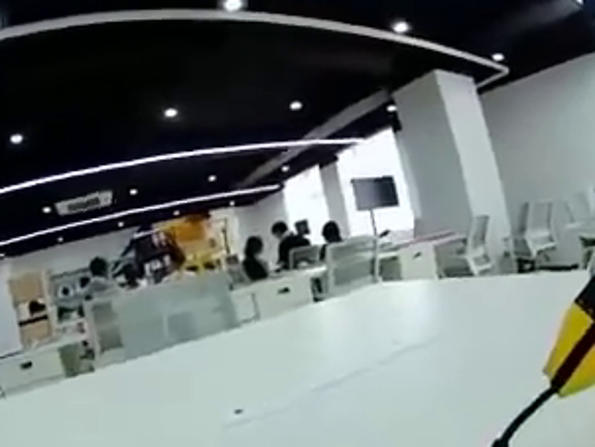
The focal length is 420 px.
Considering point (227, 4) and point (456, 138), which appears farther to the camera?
point (456, 138)

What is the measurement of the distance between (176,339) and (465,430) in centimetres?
131.9

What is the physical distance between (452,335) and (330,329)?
28.2cm

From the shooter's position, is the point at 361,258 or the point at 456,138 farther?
the point at 456,138

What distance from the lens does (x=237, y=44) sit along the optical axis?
3.49 meters

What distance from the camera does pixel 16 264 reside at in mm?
4937

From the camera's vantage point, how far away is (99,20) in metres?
2.31

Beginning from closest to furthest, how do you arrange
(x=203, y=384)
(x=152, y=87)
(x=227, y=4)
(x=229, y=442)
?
(x=229, y=442)
(x=203, y=384)
(x=227, y=4)
(x=152, y=87)

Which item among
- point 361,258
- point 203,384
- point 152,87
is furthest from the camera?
point 152,87

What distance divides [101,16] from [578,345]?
9.687 ft

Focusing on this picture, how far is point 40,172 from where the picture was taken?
15.122ft

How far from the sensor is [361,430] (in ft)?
1.04

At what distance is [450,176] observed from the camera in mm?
4338

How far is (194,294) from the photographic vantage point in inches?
59.53

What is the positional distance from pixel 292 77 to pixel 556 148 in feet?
10.96

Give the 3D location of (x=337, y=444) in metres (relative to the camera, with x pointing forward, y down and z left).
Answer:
(0.301, 0.176, -0.032)

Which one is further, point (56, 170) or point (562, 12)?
point (56, 170)

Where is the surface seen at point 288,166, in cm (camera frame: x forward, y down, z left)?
(590.7, -81.5, 12.7)

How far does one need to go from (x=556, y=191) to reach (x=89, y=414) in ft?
17.98

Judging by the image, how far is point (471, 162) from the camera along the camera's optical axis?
14.004ft

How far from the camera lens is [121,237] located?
19.190ft

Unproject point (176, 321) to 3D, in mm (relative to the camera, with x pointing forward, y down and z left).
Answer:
(1449, 348, 446)

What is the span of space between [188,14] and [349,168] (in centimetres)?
380.1
